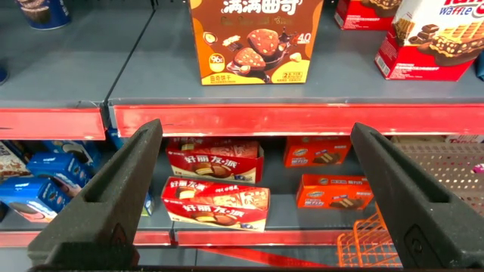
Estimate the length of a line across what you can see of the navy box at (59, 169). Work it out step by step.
True size ≈ 6.7 cm
Endpoints: (53, 180), (69, 153)
Size in pixels = sqrt((69 - 53)^2 + (180 - 153)^2) = 31 px
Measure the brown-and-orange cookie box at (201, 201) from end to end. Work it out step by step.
True size ≈ 22.1 cm
Endpoints: (161, 196), (267, 210)
Size in pixels = sqrt((267 - 161)^2 + (210 - 196)^2) = 107 px
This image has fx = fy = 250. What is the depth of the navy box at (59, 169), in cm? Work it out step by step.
Distance from the camera = focal length * true size / size in pixels = 250 * 6.7 / 31 = 54.0 cm
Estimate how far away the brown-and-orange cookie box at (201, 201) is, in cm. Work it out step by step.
Distance from the camera = focal length * true size / size in pixels = 250 * 22.1 / 107 = 51.6 cm
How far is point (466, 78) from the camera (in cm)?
31.6
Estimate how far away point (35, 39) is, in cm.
38.1
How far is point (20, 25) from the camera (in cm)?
41.2
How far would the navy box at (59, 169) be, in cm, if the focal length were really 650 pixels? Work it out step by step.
Distance from the camera = focal length * true size / size in pixels = 650 * 6.7 / 31 = 140.5 cm
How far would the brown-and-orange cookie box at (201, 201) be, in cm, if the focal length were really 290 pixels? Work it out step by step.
Distance from the camera = focal length * true size / size in pixels = 290 * 22.1 / 107 = 59.9 cm
